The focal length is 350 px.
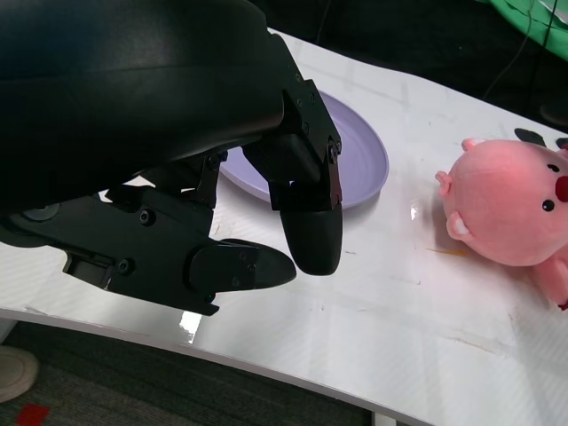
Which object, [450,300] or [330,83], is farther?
[330,83]

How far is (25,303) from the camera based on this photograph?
0.201 m

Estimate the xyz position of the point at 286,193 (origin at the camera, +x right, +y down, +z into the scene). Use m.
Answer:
(-0.001, -0.008, 0.139)

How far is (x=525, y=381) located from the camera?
0.883 ft

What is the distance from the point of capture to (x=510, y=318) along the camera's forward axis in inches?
12.06

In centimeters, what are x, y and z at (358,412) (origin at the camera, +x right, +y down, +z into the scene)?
(17.7, 50.2, 87.9)

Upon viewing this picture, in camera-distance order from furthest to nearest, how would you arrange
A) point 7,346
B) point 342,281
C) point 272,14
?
point 272,14, point 7,346, point 342,281

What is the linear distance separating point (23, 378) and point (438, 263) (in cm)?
80.8

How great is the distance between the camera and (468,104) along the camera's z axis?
0.585 metres

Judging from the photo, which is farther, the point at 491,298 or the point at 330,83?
the point at 330,83

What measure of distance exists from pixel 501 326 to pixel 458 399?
0.090 meters

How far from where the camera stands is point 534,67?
2.763 feet

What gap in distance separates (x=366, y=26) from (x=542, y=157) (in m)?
0.696

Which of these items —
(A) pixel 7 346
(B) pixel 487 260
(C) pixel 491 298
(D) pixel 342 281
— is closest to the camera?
(D) pixel 342 281

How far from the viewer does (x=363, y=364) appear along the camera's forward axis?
0.786ft

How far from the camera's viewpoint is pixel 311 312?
0.831 feet

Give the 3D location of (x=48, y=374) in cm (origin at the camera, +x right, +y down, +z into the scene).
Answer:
(-51.3, 34.6, 74.2)

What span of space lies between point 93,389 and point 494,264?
81.3cm

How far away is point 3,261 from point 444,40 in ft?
3.112

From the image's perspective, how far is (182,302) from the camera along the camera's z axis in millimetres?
103

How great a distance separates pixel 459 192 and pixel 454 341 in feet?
0.419

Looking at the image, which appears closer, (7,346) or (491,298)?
(491,298)

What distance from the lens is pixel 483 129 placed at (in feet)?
1.772
